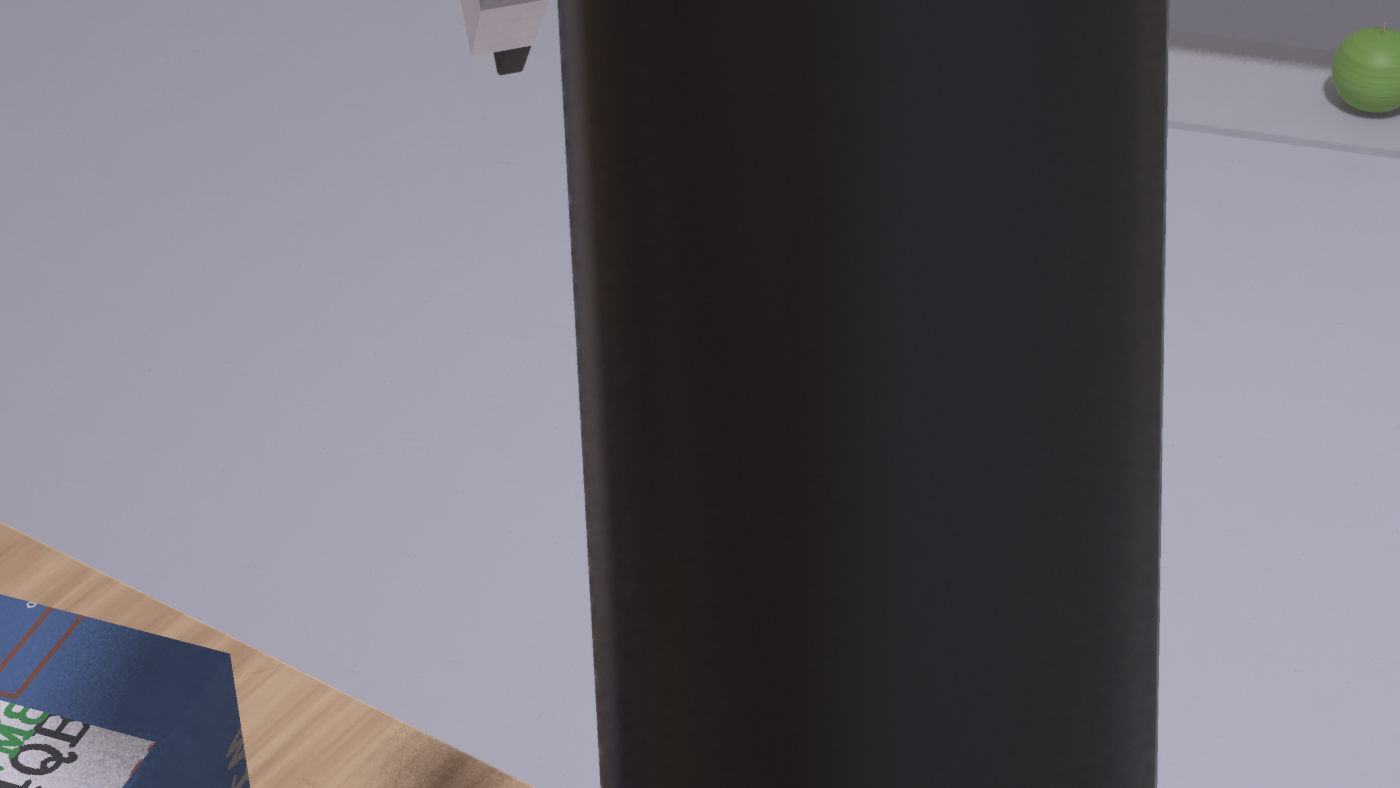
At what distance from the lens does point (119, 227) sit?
218.0 centimetres

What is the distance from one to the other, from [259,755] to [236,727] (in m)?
0.207

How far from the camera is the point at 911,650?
299 millimetres

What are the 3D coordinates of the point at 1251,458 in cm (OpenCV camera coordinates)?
(40.0, 4.7, 192.9)

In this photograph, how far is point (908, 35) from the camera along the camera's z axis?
27.8cm

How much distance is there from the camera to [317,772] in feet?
2.274

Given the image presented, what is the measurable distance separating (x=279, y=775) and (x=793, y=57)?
0.450 m

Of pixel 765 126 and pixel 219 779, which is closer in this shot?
pixel 765 126

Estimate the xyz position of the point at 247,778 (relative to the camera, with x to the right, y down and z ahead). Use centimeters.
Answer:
(-8.6, 7.3, 50.6)

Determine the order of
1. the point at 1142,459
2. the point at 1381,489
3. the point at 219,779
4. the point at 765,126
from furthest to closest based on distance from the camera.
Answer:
1. the point at 1381,489
2. the point at 219,779
3. the point at 1142,459
4. the point at 765,126

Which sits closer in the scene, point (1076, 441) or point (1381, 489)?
point (1076, 441)

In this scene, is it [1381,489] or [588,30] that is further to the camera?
[1381,489]

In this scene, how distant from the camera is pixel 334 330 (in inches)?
81.22

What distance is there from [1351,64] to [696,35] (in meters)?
2.072

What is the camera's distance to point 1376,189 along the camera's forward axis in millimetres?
2216

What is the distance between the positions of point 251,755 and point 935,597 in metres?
0.432

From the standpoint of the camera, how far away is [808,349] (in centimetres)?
28.9

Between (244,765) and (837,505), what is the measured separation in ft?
0.787

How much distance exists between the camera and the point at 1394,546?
185.0cm

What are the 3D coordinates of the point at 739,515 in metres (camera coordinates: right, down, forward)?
(0.004, 0.014, 0.298)

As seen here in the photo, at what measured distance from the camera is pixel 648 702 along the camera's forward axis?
31.7cm

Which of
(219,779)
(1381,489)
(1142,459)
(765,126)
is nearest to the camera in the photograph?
(765,126)

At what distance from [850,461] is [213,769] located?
0.233 meters
